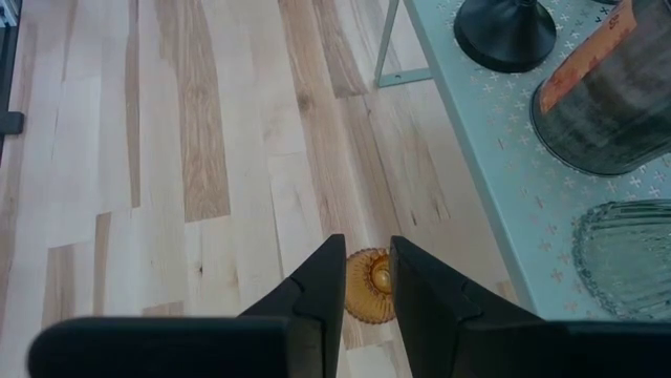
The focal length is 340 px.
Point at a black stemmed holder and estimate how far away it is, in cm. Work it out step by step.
Position in the image: (504, 27)
Opposite edges: (455, 36), (556, 36)
Apparent size = 556 - 455 = 101 px
Real size: about 6.7 cm
Depth = focal length * real size / apparent size = 340 * 6.7 / 101 = 22.6 cm
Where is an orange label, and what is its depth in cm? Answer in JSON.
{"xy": [602, 42], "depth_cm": 16.2}
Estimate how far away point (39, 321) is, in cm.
30.5
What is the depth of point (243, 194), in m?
0.35
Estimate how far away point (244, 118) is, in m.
0.38
